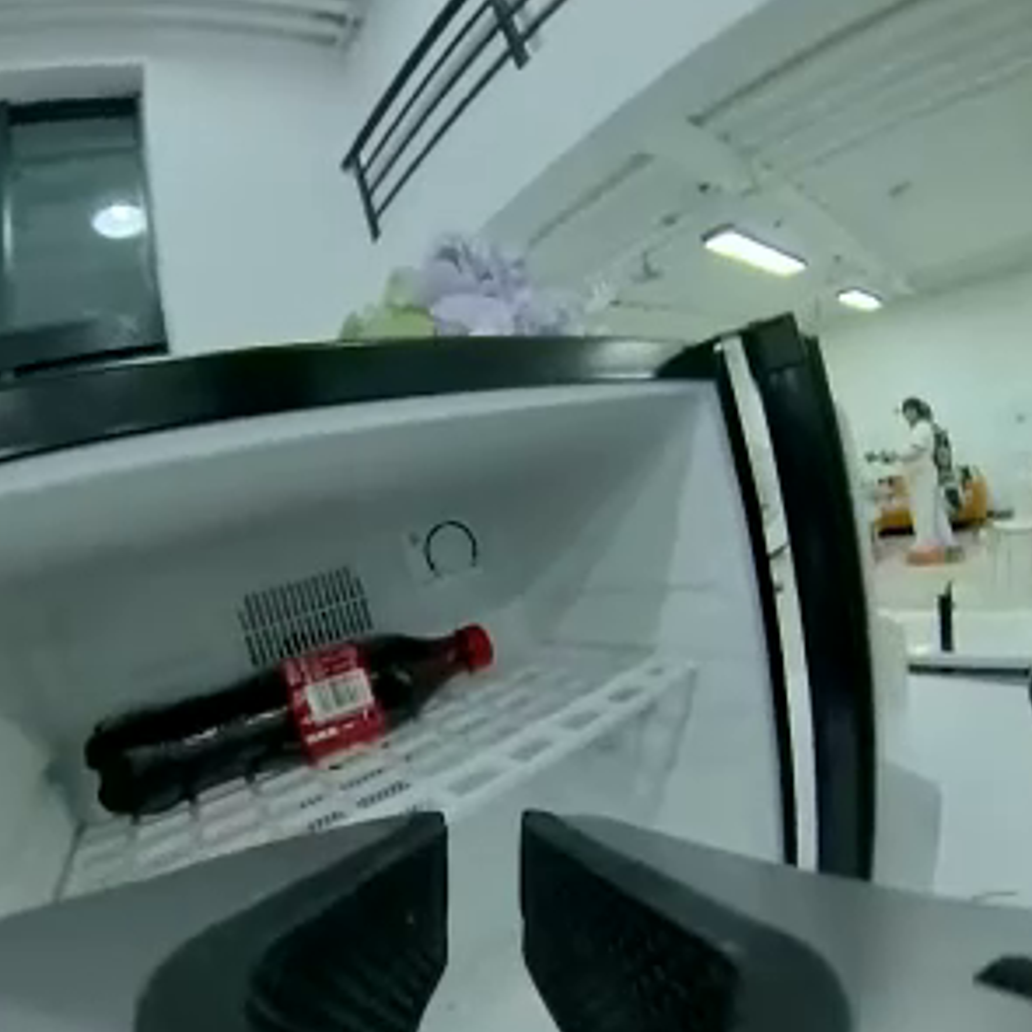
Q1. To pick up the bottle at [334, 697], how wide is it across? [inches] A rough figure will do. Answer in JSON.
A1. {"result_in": 2}

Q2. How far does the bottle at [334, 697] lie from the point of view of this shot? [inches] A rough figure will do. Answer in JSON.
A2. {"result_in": 11}

